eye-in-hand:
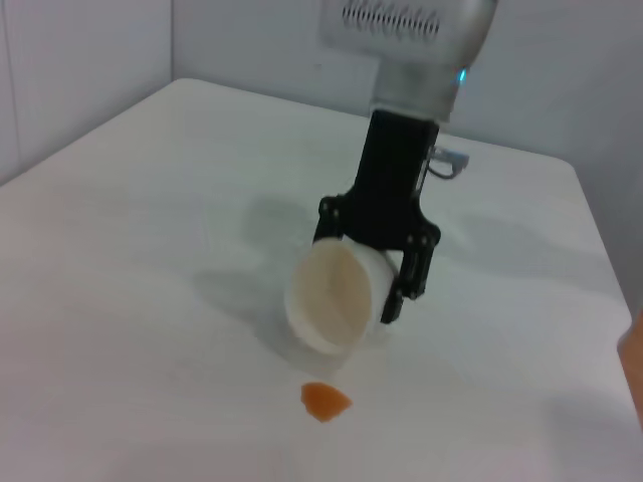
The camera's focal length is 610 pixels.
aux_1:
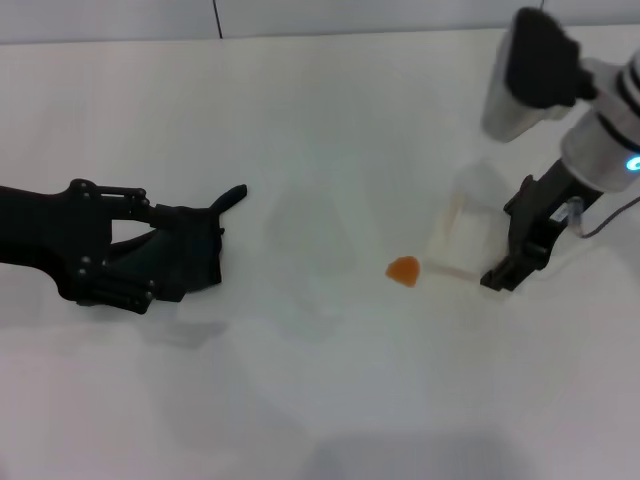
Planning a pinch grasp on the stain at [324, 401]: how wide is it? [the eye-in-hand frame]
3 centimeters.
